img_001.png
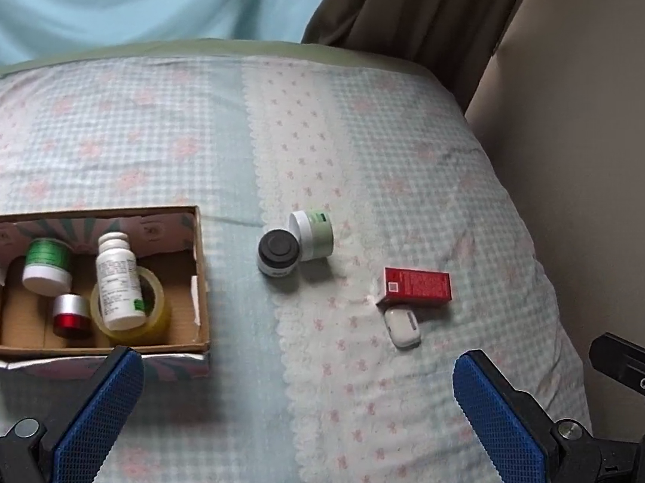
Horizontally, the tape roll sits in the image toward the left.
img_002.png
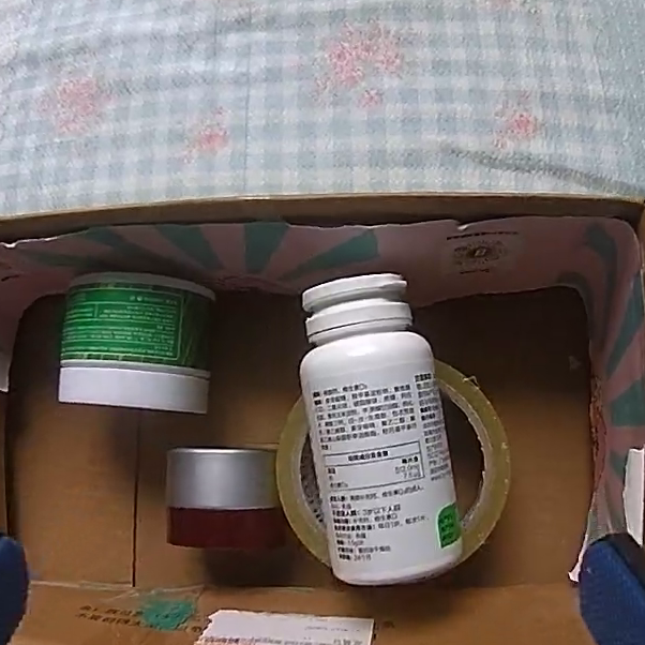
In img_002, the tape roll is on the right.
